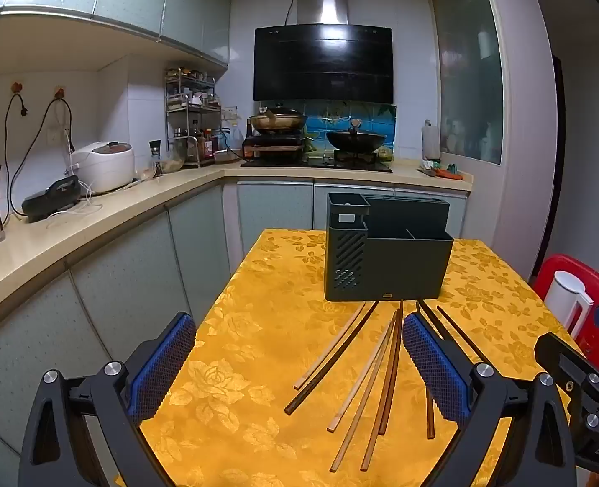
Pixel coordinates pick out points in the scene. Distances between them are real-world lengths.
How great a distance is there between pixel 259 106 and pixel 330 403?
1.709m

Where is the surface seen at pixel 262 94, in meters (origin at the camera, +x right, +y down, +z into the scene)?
(-0.226, -0.908, 1.377)

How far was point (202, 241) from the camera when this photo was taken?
1.062m

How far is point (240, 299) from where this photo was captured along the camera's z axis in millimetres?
422

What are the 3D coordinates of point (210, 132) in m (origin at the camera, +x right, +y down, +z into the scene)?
(-0.557, -0.694, 1.444)

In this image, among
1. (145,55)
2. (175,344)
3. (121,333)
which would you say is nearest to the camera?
(175,344)

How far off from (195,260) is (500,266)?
41.83 inches

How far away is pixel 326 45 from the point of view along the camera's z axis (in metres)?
1.196

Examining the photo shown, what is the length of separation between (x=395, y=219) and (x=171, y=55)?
1378 mm

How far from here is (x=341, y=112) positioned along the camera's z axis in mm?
1473

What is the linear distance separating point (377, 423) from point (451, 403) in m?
0.203

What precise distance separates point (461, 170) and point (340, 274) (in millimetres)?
1127

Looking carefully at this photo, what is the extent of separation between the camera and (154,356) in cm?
7.5

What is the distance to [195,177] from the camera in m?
0.967

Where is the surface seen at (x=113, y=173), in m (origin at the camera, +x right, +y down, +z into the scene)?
(-0.734, -0.279, 0.800)

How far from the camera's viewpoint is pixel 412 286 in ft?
1.317

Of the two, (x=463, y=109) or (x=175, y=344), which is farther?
(x=463, y=109)

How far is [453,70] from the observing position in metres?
1.025

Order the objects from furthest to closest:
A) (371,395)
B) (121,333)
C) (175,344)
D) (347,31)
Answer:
(347,31) → (121,333) → (371,395) → (175,344)

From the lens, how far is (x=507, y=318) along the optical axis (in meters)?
0.335

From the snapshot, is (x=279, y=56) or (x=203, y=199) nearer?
(x=203, y=199)

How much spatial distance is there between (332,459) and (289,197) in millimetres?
1084

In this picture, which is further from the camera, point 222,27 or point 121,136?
point 222,27
